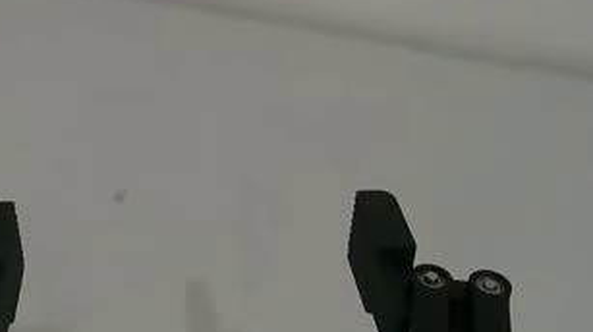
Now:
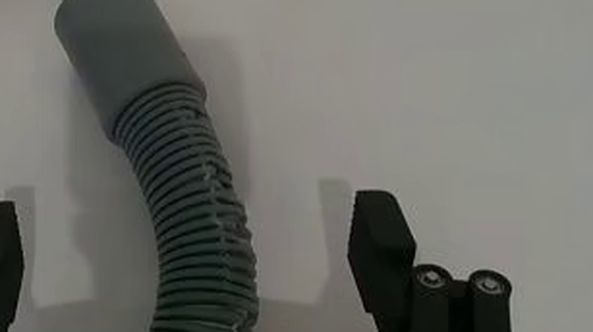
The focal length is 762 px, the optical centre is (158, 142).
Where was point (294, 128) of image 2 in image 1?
out of view
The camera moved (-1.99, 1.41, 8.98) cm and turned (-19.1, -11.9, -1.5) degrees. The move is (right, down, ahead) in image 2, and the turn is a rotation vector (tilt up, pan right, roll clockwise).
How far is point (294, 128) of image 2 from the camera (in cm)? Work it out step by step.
Same point in image 1: out of view, so can't triangulate
Depth: about 19.2 cm
